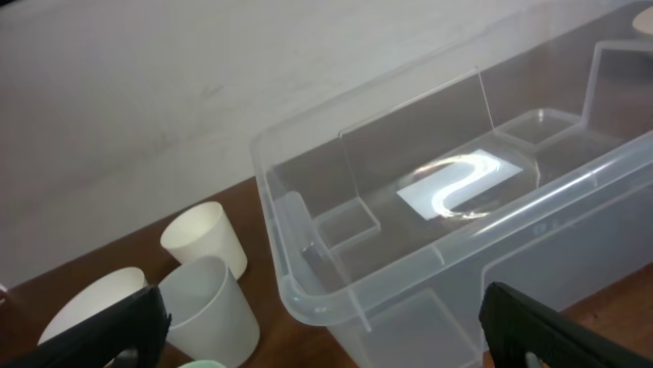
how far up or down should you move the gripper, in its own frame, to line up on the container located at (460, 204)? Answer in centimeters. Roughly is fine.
The up/down move of the end effector in its own frame that lines it up with the container located at (460, 204) is 10 cm down.
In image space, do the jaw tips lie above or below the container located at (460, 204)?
The jaw tips appear below the container located at (460, 204) in the image.
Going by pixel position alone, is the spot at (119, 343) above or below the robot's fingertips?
The spot at (119, 343) appears below the robot's fingertips in the image.
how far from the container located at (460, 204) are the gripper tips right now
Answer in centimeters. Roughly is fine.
The fingertips are 30 cm from the container located at (460, 204).
